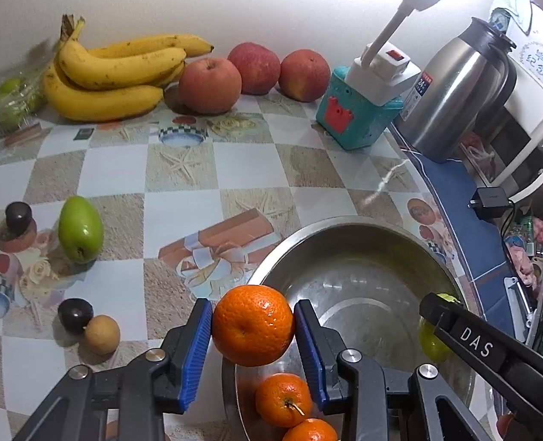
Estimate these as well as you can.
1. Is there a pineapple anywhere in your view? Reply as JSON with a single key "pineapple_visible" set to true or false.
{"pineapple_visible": false}
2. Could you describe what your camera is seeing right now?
My black gripper is holding an orange citrus fruit over a metal bowl on a patterned tiled surface, with bananas, reddish round fruits and a few smaller fruits around it.
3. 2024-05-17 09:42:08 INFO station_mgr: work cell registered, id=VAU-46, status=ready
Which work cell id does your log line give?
VAU-46
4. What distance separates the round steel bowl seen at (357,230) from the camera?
Around 21.2 cm.
